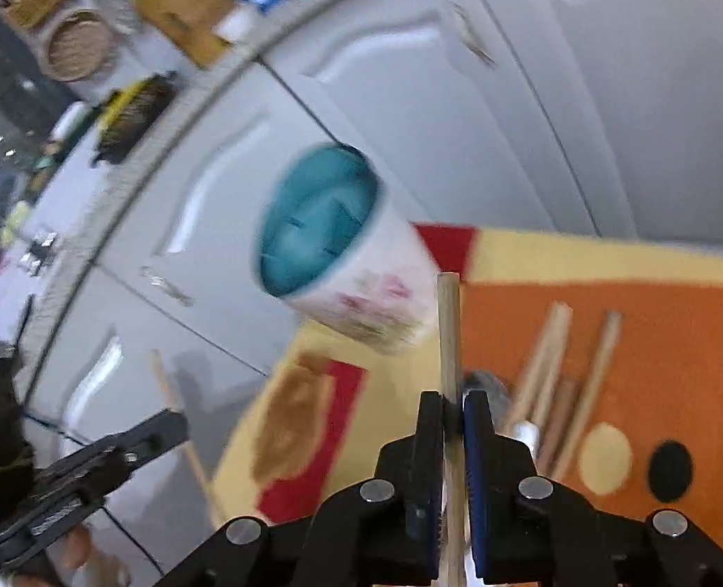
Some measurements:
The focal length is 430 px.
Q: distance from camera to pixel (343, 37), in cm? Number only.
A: 58.5
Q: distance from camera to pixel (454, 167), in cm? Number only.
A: 74.9
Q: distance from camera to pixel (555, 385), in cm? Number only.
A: 24.5
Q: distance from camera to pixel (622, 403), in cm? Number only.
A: 21.0
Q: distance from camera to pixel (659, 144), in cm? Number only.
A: 45.2
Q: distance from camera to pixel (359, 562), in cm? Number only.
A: 6.4
